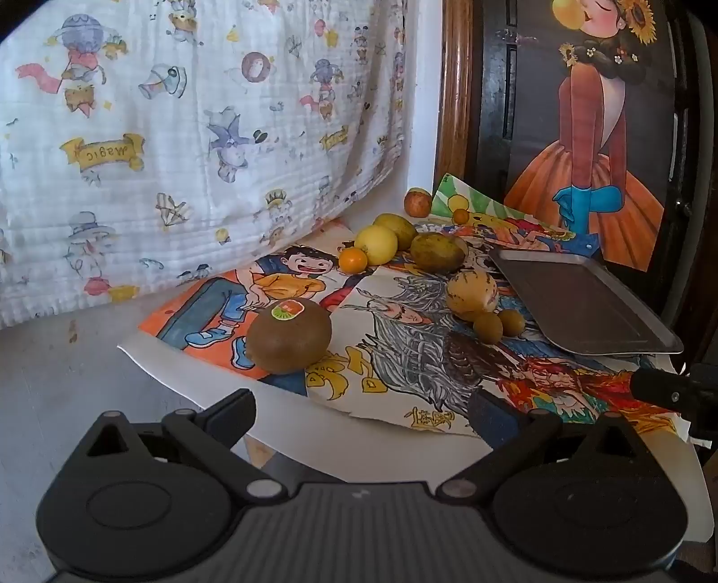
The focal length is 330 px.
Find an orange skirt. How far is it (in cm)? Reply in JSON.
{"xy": [627, 231], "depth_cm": 83.3}
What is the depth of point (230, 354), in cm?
24.7
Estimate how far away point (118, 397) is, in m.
0.216
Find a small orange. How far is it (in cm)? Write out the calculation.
Location: (352, 260)
Edge pixels: (339, 260), (368, 260)
Apparent size = 368 - 339 = 29 px
Physical size: about 3.6 cm
Distance from the camera = focal length * physical size / apparent size = 330 * 3.6 / 29 = 41.0 cm
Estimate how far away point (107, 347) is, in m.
0.227
